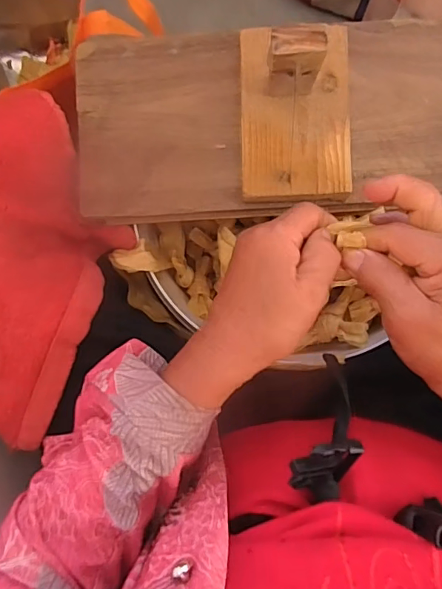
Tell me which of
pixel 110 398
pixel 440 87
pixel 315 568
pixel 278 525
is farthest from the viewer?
pixel 440 87

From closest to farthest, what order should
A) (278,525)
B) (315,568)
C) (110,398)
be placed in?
(315,568) → (278,525) → (110,398)

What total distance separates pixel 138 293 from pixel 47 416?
148mm

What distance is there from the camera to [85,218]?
1.323 ft

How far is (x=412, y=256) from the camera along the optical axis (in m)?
0.264

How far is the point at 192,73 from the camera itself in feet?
1.264

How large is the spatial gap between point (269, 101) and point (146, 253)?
16.8 cm

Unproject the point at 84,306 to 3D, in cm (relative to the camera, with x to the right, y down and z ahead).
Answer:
(-10.3, 0.7, 35.5)

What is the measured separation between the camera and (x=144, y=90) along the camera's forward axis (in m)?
0.392

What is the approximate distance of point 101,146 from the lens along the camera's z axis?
15.65 inches

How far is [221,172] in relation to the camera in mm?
387

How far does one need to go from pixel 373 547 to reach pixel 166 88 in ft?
1.206

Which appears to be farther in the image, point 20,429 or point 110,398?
point 20,429

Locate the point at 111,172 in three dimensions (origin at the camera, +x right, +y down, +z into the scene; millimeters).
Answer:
(-95, -108, 397)

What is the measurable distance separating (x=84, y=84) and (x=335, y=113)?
0.719 ft

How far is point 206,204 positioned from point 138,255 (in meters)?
0.076

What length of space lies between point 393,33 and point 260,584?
1.356 feet

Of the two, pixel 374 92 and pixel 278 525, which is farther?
pixel 374 92

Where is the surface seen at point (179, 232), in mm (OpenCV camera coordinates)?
(-43, -68, 481)

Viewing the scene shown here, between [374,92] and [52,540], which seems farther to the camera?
[374,92]

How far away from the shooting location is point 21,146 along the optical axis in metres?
0.349

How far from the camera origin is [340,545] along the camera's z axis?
25.1 centimetres

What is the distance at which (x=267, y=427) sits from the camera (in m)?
0.347
